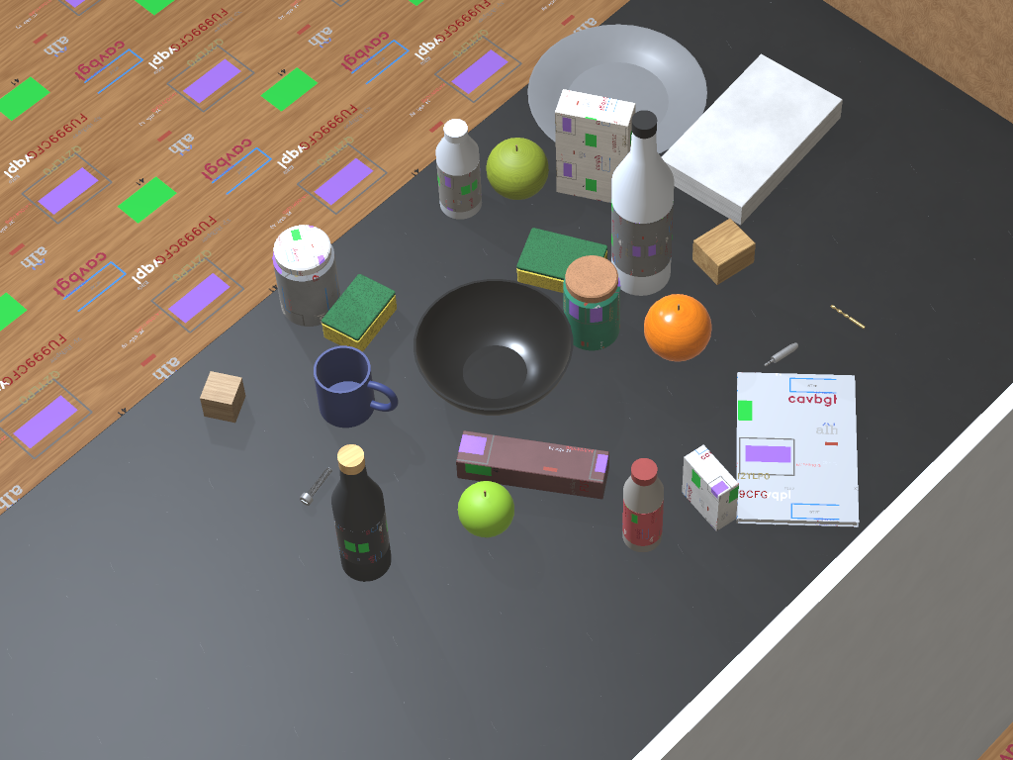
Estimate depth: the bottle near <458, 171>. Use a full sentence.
Measured from the camera, the bottle near <458, 171> is 322 cm away.
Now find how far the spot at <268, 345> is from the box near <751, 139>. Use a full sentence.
Taking depth into account, the box near <751, 139> and the spot at <268, 345> are 69 cm apart.
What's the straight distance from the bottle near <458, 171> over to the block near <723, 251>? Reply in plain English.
Straight-line distance, the bottle near <458, 171> to the block near <723, 251>: 35 cm.
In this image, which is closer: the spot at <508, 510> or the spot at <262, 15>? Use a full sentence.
Looking at the spot at <508, 510> and the spot at <262, 15>, the camera sits closer to the spot at <508, 510>.
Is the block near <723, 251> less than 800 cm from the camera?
yes
